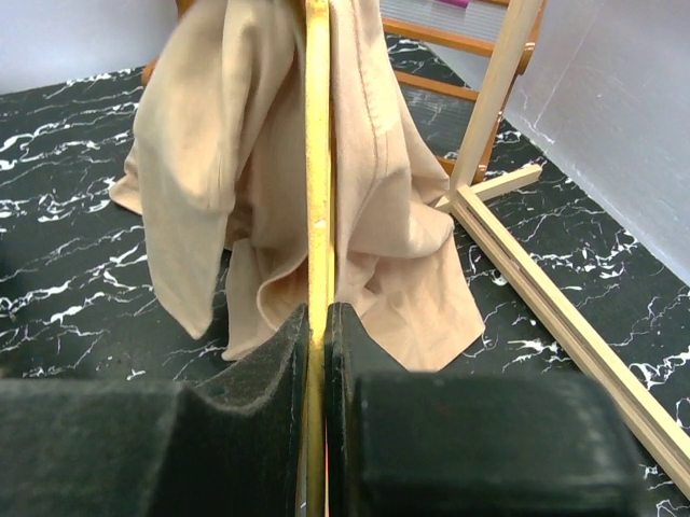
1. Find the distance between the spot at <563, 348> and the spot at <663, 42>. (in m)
Around 0.341 m.
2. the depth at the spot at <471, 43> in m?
Around 0.446 m.
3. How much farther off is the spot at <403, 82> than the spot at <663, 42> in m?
Around 0.202 m.
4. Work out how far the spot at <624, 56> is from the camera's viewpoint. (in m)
Around 0.481 m.
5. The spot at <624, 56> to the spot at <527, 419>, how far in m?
Around 0.598 m.
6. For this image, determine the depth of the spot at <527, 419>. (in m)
Around 0.031 m.
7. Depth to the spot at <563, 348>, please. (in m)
Around 0.419 m.
